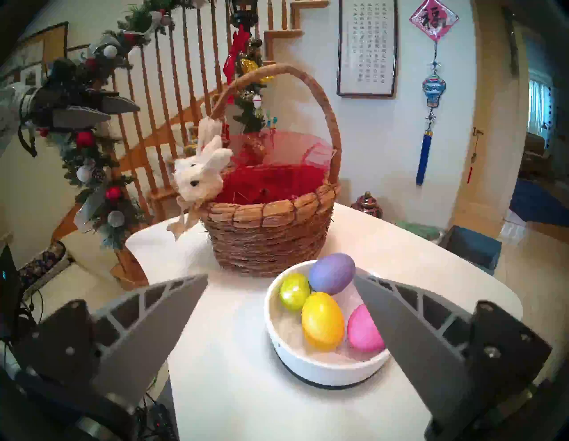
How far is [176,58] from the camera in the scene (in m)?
1.22

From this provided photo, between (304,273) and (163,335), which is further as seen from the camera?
(304,273)

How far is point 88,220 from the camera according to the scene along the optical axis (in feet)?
2.84

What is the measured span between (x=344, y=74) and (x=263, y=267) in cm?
143.7

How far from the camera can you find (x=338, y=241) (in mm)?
406

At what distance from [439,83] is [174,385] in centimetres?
157.5

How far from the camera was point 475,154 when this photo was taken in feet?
4.07

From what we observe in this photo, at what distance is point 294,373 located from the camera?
196mm

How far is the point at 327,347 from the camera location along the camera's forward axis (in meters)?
0.19

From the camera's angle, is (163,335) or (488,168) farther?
(488,168)

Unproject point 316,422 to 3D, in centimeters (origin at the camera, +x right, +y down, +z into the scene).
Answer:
(3.1, 17.3, 15.5)

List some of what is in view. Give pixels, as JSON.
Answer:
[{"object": "red diamond", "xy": [434, 18]}]

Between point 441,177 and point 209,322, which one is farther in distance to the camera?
point 441,177

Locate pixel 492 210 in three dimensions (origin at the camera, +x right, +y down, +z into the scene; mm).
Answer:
(2222, -80, 1897)

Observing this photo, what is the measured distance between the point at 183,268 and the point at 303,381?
257mm

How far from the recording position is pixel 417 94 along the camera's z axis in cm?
112.2

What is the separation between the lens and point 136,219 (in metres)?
1.01

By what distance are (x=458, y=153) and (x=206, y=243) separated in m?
1.41
